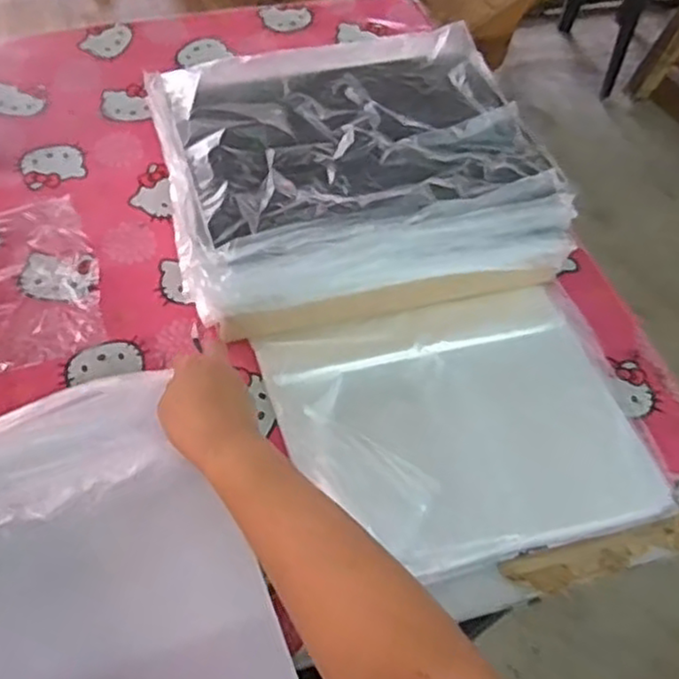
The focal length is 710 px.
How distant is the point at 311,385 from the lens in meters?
0.70

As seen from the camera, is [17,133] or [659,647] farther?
[659,647]

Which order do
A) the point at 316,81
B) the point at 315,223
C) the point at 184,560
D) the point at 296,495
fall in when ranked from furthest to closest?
the point at 316,81, the point at 315,223, the point at 184,560, the point at 296,495

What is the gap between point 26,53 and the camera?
944mm

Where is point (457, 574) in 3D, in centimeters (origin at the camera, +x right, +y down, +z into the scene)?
(9.9, 20.4, 63.6)

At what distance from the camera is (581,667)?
132.0 centimetres

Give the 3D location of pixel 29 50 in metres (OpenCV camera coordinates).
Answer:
(-0.443, -0.412, 0.948)

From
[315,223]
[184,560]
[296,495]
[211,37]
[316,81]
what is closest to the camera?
[296,495]

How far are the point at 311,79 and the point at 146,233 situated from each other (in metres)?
0.26

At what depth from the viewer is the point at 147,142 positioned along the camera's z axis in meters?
0.88

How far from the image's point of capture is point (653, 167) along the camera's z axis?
204.1 cm

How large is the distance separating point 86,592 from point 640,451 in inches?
20.27

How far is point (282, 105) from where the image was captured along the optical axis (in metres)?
0.78

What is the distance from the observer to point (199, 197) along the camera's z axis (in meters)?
0.70

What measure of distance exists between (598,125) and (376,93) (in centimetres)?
145.2

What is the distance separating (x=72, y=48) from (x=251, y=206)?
485mm

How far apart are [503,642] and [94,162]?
107.9 centimetres

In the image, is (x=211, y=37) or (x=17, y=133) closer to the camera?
(x=17, y=133)

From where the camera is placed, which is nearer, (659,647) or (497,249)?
(497,249)

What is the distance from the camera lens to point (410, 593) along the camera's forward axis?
0.42m

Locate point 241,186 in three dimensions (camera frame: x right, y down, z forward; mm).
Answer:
(-102, -155, 700)

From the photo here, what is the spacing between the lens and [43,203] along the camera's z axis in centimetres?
78.8

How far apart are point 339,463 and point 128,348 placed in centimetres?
25.1
